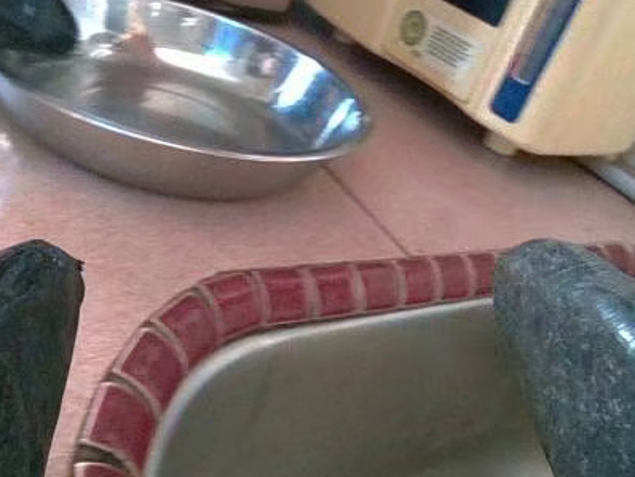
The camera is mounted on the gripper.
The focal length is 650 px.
**Is the point at <192, 300> out past 9.3 cm from the camera? Answer yes or no.**
Yes

**Checking: how far is the point at <406, 257> from my camera right now?**
25.6 cm

**Can you tell how far the point at <560, 192> is from the camera?**
36.8 cm

**Checking: how far is the point at <153, 240> from my camera right now?**
20.9 cm

**Report the point-to-point distance between the point at <192, 300> and the point at <147, 386>.**
3.5 cm

**From the camera, how far is the point at <94, 249>?**
19.4 cm

**The point at <147, 386> or the point at <39, 230>, which one's closer?**
The point at <147, 386>

